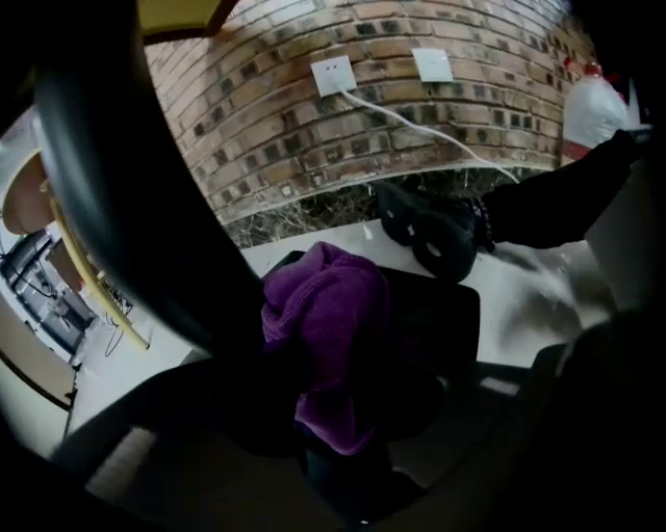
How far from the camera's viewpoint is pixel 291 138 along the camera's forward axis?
1.136 feet

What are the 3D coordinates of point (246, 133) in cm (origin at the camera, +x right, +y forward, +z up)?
(-23.2, 33.5, 36.5)

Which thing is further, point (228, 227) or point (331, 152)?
point (228, 227)

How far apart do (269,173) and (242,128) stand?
6.05 inches

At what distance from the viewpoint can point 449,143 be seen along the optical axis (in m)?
0.296

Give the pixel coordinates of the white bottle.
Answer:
(594, 108)

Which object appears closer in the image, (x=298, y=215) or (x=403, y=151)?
(x=403, y=151)

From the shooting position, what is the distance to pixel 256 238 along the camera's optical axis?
0.556 metres

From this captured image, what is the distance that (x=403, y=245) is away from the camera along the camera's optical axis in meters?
0.335

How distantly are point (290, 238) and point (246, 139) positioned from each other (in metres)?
0.340

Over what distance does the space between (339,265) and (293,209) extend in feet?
1.370

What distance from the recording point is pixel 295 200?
1.475 feet

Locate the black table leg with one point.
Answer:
(126, 188)

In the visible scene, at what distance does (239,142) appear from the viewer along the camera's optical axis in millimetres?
352

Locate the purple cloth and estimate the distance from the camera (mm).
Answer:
(328,333), 86 mm

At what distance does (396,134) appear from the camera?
312 millimetres

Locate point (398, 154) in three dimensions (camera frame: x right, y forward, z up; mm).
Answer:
(182, 345, 287)

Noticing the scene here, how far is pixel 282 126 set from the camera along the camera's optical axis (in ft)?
1.062

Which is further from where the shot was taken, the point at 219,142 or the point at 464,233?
the point at 219,142

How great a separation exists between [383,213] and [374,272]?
31.5cm
